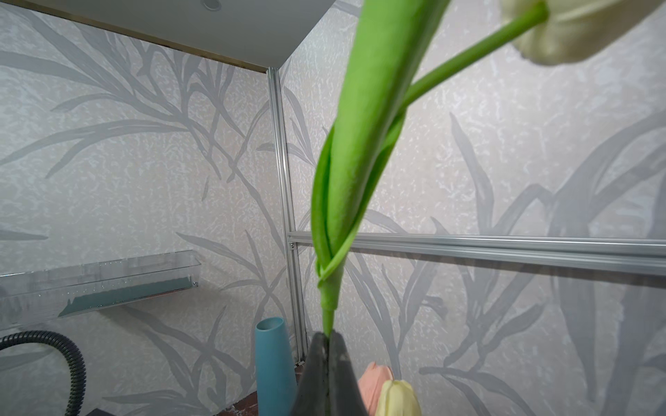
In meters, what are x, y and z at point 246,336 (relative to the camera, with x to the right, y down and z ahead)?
(-0.247, 0.375, 0.742)

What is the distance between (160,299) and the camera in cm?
61.9

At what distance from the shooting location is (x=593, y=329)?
0.29m

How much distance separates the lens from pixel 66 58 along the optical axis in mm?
537

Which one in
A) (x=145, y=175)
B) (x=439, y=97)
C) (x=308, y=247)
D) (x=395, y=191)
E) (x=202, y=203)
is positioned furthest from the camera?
(x=308, y=247)

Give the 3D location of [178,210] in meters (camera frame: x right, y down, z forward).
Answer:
(-0.407, 0.003, 0.653)

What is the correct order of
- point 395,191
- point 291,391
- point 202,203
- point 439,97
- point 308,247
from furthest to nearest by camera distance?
point 308,247
point 202,203
point 291,391
point 395,191
point 439,97

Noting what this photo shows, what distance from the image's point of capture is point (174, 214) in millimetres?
647

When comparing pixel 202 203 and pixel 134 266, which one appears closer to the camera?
pixel 134 266

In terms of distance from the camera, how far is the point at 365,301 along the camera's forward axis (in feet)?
1.96

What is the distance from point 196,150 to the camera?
68.7 cm

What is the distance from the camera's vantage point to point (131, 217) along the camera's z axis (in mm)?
592

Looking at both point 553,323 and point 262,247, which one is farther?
point 262,247

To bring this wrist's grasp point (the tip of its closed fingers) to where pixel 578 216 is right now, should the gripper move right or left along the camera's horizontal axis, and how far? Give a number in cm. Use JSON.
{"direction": "right", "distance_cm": 31.8}

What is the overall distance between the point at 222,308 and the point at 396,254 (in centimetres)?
53.8

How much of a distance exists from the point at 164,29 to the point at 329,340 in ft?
2.79

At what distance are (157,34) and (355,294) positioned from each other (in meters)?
0.85

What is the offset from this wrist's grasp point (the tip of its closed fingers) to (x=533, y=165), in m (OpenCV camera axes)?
(0.288, -0.108, 0.226)

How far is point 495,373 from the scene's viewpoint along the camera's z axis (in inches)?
14.83

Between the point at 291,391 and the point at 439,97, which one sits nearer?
the point at 439,97

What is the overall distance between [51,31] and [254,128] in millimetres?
477

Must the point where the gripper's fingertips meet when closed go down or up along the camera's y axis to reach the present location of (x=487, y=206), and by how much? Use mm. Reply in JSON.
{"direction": "up", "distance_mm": 55}

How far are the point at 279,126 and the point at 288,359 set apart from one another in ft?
2.19

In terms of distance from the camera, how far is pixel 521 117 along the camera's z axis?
32.6cm

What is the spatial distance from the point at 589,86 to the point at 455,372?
1.465 feet

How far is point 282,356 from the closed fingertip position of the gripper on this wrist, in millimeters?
530

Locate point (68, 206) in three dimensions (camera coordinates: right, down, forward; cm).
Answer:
(-57.8, -0.7, 52.7)
